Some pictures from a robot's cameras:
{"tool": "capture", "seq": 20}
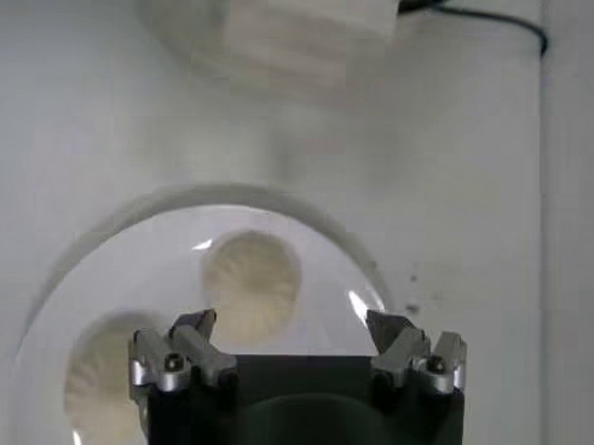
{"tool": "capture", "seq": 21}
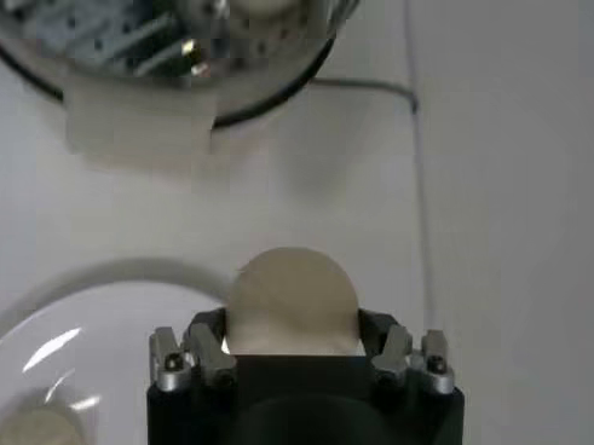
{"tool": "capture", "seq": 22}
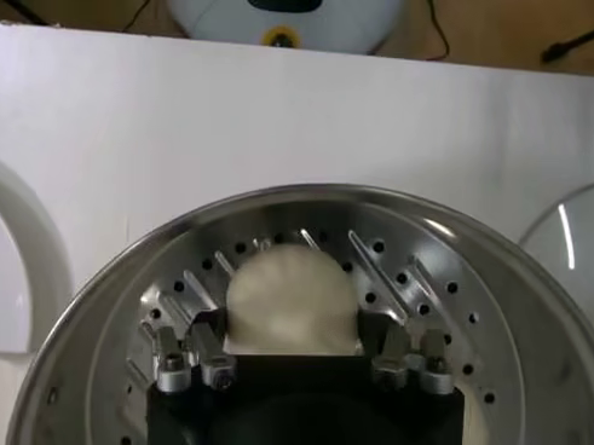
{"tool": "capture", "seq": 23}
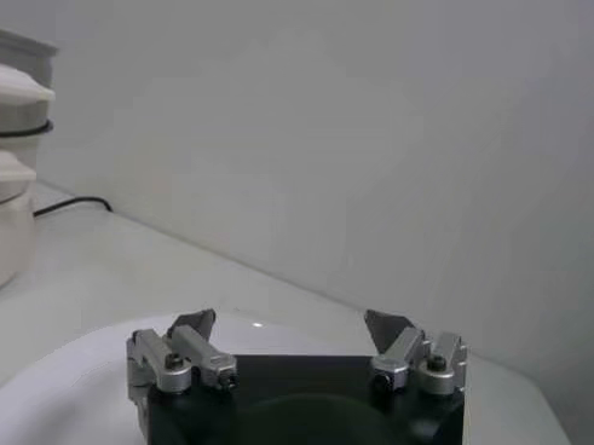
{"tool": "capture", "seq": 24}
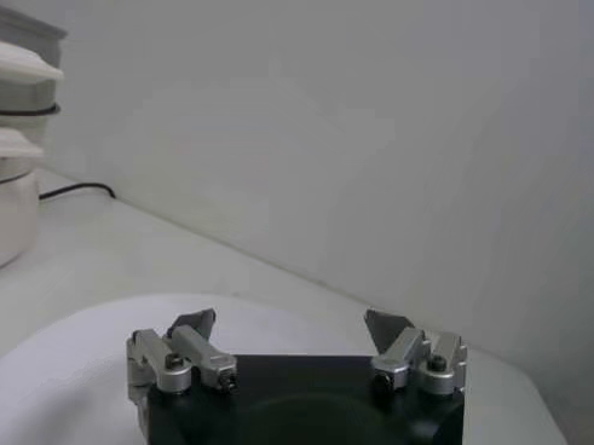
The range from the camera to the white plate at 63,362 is 25 centimetres.
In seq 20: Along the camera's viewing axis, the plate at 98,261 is 30 centimetres out.
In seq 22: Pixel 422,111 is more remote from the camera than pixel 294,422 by 27 centimetres.
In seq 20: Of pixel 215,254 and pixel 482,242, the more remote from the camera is pixel 482,242.
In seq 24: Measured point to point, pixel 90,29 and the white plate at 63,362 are 54 centimetres apart.
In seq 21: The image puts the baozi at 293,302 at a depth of 21 centimetres.
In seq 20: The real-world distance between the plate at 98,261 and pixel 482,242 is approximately 37 centimetres.
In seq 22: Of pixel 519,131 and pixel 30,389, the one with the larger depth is pixel 519,131.
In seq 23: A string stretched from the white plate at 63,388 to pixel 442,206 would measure 42 centimetres.
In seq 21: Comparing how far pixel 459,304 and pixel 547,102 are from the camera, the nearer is pixel 547,102.
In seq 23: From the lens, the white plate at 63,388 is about 25 centimetres away.
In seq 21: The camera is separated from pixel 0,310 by 35 centimetres.
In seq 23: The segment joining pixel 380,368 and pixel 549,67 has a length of 42 centimetres.
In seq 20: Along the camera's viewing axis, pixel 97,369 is 30 centimetres out.
